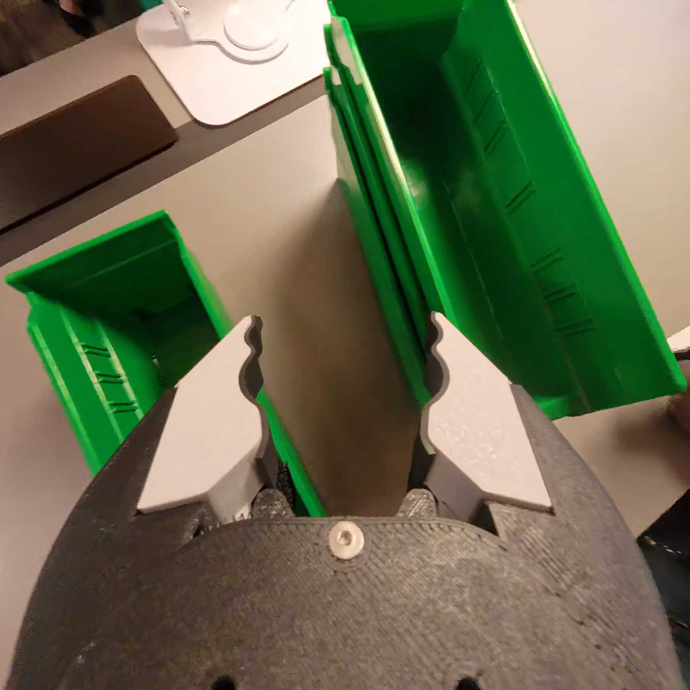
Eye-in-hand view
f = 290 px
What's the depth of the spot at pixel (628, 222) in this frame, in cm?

32.8cm.

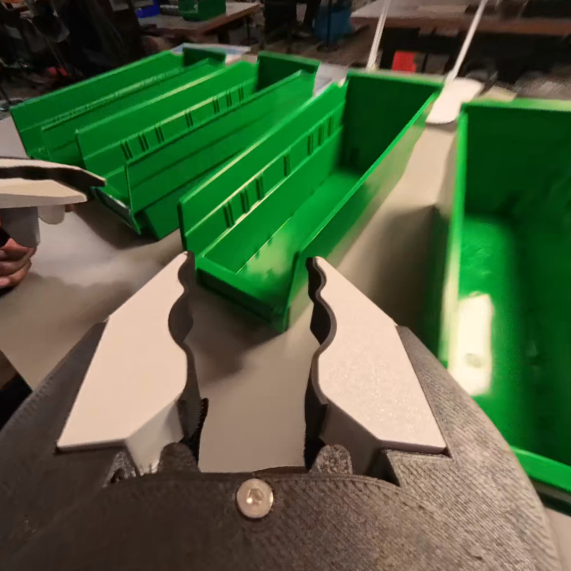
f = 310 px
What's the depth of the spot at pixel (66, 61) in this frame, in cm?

193.2cm.

